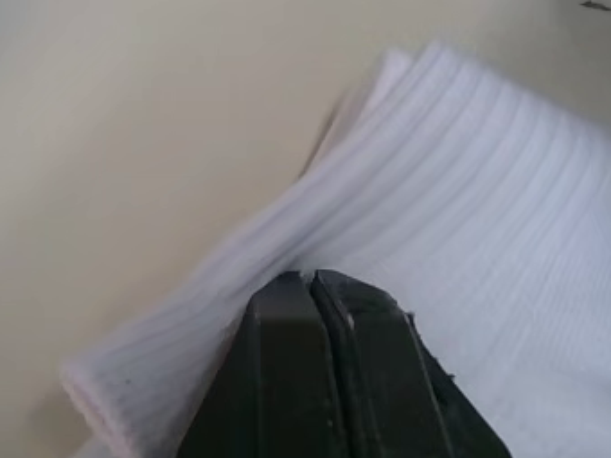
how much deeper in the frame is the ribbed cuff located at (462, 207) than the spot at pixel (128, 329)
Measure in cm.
2.4
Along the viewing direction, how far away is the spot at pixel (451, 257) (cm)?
10.5
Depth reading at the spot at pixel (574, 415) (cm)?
9.9
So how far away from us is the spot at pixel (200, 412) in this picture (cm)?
6.9
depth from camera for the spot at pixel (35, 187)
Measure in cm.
10.8
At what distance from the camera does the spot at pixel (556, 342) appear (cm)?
10.4
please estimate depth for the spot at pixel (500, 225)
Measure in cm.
10.9
